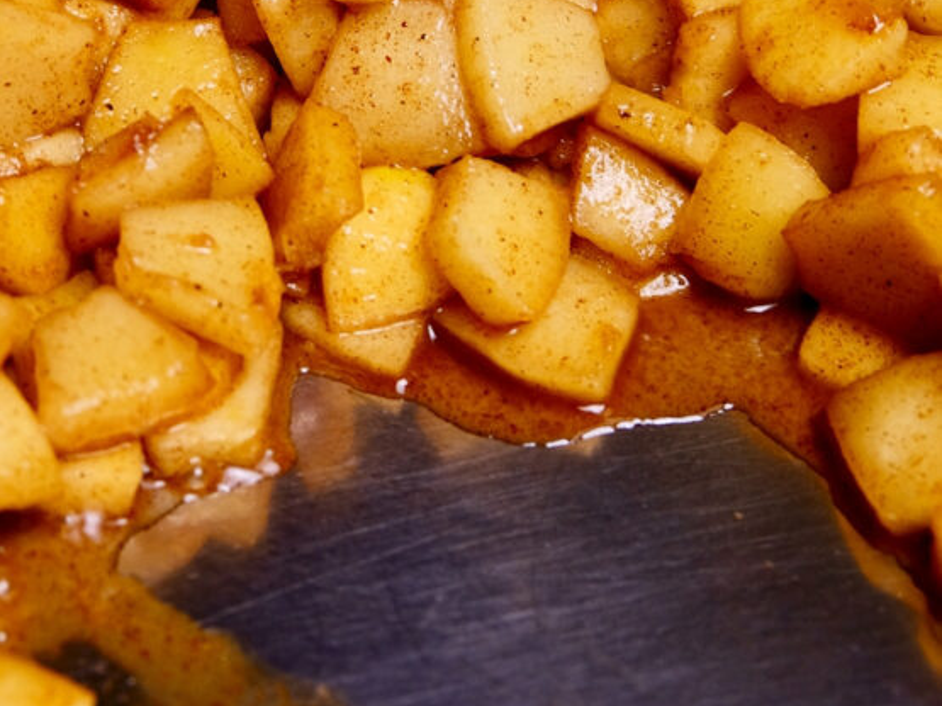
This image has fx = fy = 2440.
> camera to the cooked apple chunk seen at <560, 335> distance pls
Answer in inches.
12.3
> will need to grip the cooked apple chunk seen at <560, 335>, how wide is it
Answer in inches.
0.9
